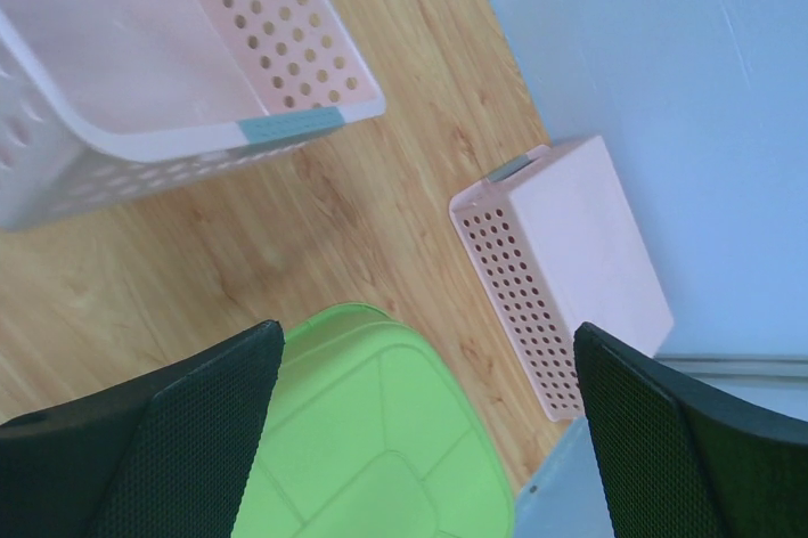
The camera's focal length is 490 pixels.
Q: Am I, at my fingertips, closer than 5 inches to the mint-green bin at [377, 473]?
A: no
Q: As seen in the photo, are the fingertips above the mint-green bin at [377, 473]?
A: yes
